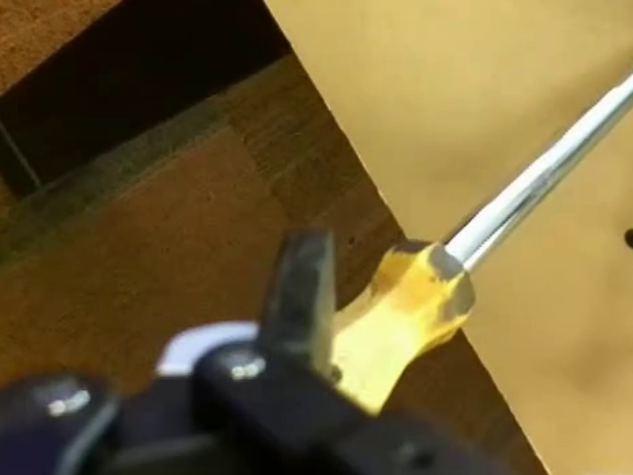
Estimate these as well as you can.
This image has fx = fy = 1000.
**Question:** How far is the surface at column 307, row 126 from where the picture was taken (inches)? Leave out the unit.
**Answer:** 57.5

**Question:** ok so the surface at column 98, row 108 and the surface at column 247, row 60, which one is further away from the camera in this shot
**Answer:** surface at column 98, row 108

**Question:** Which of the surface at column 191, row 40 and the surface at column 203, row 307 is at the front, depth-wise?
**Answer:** surface at column 191, row 40

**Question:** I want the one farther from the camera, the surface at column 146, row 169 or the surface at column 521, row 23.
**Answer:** surface at column 146, row 169

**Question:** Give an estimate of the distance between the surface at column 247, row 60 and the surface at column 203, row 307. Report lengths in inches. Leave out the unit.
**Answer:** 24.9

